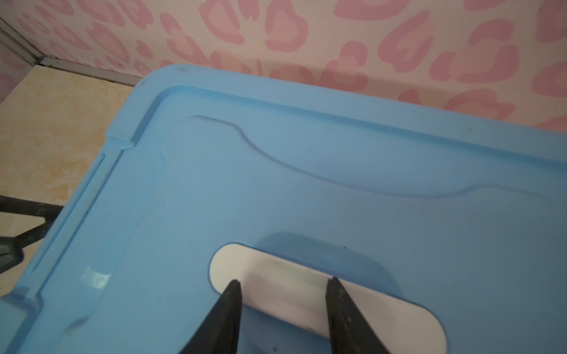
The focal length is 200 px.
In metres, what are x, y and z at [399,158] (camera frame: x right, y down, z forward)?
(0.070, -0.010, 0.118)

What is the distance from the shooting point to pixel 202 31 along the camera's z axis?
290 millimetres

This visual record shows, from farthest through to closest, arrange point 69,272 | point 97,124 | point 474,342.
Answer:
1. point 97,124
2. point 69,272
3. point 474,342

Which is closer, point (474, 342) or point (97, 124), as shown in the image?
point (474, 342)

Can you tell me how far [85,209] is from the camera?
124 millimetres

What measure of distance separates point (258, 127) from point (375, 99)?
7.8 cm

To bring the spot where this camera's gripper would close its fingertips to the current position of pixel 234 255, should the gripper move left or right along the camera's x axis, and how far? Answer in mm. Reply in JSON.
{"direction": "left", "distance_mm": 24}

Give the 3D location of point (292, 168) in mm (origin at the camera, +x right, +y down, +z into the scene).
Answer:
(7, -5, 121)

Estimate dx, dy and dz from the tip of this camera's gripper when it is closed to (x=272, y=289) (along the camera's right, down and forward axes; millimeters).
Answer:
(-4, 1, 3)

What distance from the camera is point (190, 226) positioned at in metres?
0.113

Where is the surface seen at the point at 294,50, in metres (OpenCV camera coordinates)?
(0.017, -0.163, 0.270)

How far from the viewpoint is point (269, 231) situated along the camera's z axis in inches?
4.29

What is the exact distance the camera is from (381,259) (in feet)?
0.328

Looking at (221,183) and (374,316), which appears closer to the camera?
(374,316)

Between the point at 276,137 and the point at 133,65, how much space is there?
458 mm

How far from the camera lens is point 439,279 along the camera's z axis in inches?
3.75

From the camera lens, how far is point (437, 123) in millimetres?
119

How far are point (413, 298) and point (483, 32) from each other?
0.814 feet

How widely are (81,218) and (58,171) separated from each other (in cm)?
35.1

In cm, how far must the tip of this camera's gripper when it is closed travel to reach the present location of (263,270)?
1.2

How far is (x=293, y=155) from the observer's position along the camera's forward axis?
0.125 m

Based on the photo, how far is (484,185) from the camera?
0.109m

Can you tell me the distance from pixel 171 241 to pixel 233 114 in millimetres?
84

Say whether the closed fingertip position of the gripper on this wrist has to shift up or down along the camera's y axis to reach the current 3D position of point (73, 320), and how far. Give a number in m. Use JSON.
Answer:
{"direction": "down", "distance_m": 0.019}

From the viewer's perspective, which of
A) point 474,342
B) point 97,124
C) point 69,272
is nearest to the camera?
point 474,342

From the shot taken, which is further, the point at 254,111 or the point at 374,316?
the point at 254,111

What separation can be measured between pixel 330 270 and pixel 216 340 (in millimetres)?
59
